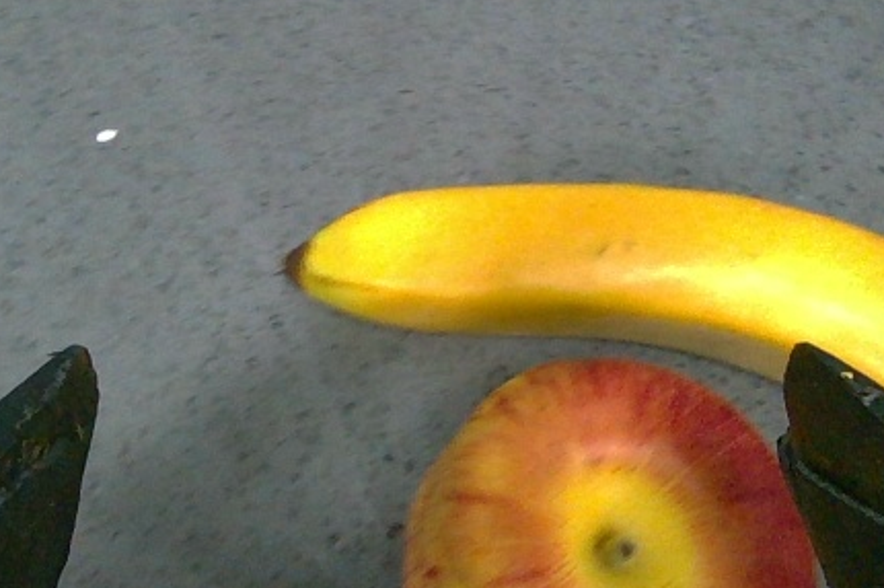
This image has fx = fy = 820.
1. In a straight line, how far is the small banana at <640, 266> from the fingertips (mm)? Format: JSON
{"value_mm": 104}
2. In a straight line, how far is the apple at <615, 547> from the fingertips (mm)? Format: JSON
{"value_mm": 55}
